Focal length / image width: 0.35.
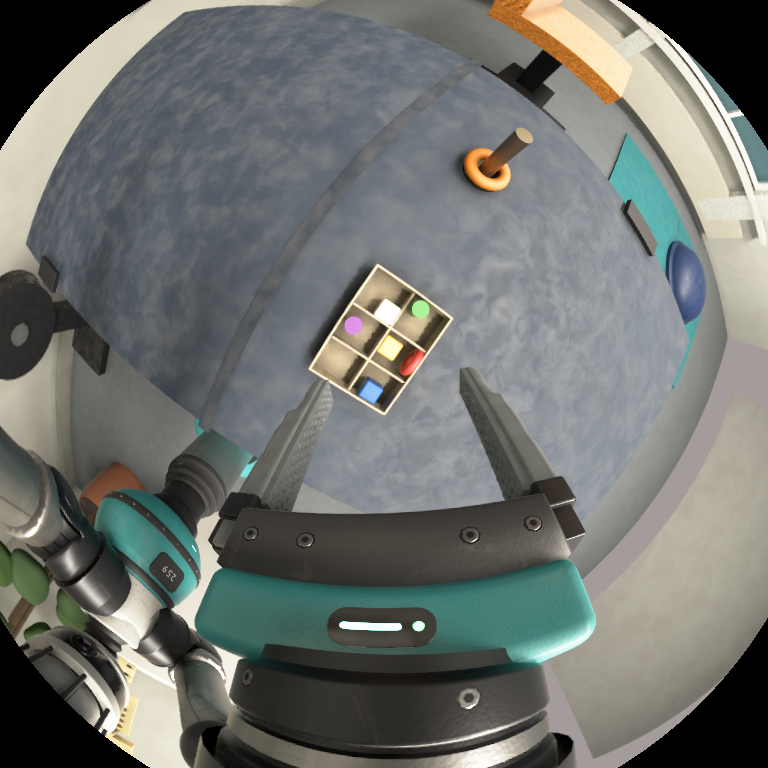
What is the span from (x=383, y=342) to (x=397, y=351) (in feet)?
0.071

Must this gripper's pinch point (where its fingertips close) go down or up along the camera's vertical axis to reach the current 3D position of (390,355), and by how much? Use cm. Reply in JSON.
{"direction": "up", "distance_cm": 3.8}

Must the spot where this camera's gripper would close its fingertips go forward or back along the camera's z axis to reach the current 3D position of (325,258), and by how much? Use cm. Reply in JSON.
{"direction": "forward", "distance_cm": 16.4}

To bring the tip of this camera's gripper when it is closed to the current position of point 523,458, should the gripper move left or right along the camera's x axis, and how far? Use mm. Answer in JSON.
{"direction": "right", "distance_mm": 41}

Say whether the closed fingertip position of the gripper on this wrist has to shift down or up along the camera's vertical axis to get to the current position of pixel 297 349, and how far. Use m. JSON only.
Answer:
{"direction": "up", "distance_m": 0.049}

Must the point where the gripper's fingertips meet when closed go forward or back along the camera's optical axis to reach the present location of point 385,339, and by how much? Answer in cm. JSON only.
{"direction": "forward", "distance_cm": 17.5}

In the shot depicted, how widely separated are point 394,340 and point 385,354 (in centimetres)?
2.1

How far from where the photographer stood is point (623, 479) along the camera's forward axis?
1.564 metres

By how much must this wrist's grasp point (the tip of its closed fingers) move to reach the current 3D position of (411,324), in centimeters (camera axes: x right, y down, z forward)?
(3.1, -8.3, 19.7)

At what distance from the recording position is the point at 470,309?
0.368 meters

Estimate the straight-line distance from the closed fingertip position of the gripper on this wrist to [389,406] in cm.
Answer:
19.8

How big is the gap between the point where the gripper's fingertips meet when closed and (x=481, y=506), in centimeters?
11.6

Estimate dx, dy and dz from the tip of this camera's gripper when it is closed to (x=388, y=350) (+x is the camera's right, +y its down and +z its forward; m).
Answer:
(-0.001, -0.044, 0.179)

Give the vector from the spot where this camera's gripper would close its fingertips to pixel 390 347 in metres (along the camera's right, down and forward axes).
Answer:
(0.002, -0.048, 0.178)

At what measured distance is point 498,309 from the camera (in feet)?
1.217

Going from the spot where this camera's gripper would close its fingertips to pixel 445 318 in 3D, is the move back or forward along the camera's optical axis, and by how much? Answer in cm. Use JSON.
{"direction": "forward", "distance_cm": 18.9}

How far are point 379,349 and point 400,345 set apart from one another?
2.8 centimetres

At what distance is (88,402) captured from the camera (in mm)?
1002

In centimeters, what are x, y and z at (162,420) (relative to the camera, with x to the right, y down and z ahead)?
(-117.4, 19.3, 109.2)

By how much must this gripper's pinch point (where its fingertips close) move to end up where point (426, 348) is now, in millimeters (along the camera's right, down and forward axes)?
(50, -49, 191)
